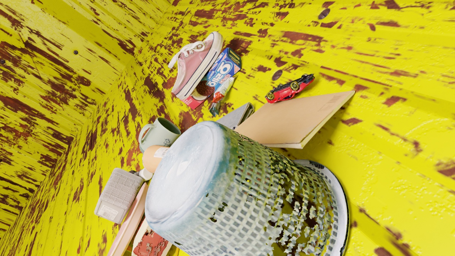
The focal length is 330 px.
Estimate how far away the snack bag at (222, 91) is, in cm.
86.1
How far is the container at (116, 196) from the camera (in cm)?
89.6
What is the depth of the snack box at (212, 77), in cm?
93.9
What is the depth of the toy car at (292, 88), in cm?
62.2
